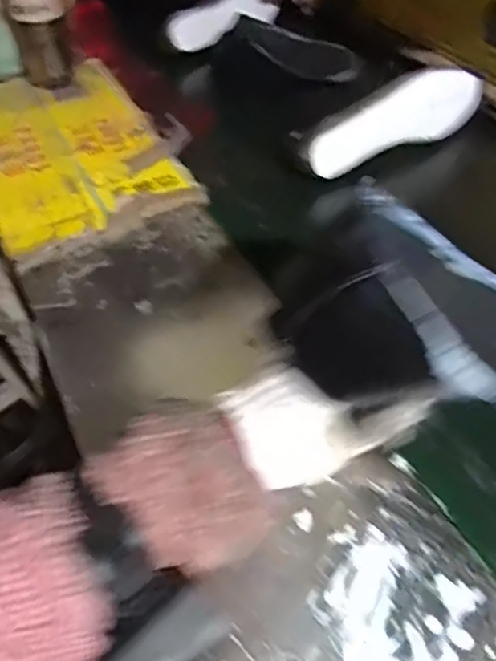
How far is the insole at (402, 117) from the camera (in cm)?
73.7
